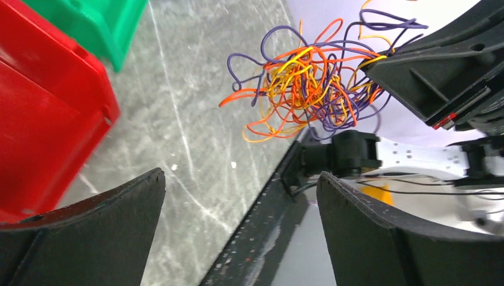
Query: Would turning the camera right swing it away from or toward the red plastic bin located at (58, 102)? Format: JSON
Result: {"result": "away from"}
Query: Bucketing x into two bins where bin 0 is the left half, which does the part of the green plastic bin located at (98, 22) fall in, column 0 or column 1? Format: JSON
Result: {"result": "column 0"}
